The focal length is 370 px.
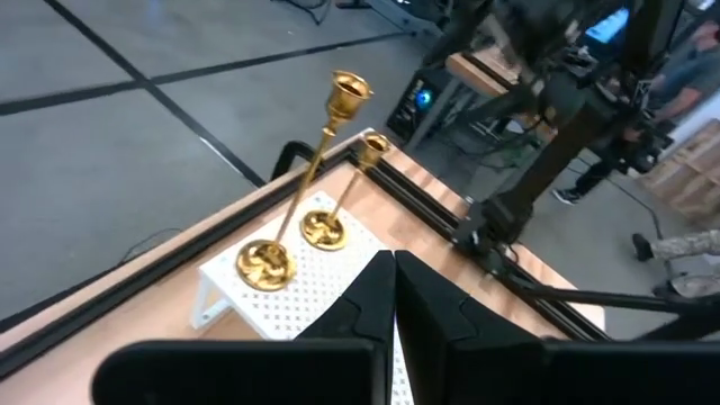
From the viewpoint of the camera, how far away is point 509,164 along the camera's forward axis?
292.9cm

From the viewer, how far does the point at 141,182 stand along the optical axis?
1669mm

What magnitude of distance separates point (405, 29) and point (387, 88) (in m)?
2.024

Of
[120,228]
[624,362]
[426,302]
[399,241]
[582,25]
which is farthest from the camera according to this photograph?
[120,228]

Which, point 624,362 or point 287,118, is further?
point 287,118

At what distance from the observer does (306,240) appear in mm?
472

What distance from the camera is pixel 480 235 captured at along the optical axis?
2.593 ft

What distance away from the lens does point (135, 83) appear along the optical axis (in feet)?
6.961

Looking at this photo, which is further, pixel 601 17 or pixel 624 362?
pixel 601 17

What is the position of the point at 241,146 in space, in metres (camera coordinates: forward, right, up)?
(2.140, -0.712, 0.348)

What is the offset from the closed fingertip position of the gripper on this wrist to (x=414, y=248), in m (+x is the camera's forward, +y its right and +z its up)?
(0.665, 0.100, -0.070)

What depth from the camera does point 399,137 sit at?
246.4 centimetres

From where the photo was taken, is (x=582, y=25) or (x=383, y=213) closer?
(x=582, y=25)

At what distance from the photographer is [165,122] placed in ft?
6.615

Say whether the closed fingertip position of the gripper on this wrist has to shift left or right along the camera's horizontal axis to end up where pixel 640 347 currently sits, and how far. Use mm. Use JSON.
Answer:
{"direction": "right", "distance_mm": 17}

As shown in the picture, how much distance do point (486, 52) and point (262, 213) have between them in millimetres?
2079

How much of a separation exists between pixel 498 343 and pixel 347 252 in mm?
444

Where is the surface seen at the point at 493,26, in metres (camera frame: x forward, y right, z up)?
(0.395, 0.143, 0.196)

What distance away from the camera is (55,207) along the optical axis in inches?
55.46

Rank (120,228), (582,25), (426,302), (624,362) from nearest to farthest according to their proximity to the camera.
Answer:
(624,362), (426,302), (582,25), (120,228)

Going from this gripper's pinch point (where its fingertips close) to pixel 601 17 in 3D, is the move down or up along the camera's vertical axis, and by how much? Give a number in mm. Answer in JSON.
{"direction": "up", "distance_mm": 220}

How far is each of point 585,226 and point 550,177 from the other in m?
3.227

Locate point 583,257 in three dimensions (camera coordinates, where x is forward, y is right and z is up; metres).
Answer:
(2.923, 1.785, -0.413)

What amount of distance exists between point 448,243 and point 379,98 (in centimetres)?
280.0

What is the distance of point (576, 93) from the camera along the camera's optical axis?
0.556 m

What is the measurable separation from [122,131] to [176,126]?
10.75 inches

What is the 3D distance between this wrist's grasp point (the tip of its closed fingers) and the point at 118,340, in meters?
0.456
